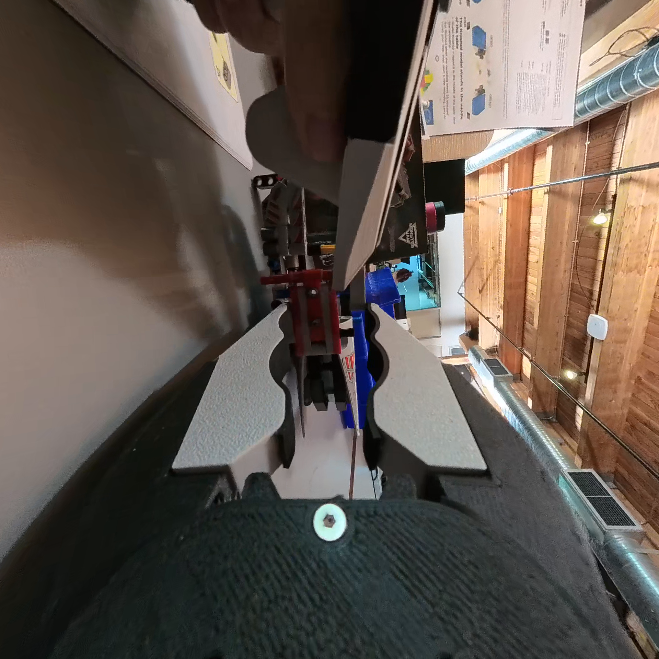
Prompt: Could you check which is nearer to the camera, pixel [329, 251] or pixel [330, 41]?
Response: Pixel [330, 41], by the look of it.

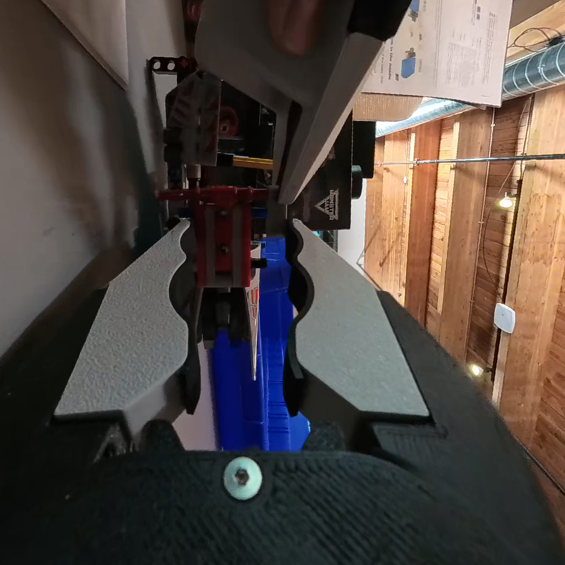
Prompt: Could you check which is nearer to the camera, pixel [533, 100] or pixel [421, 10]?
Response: Pixel [421, 10], by the look of it.

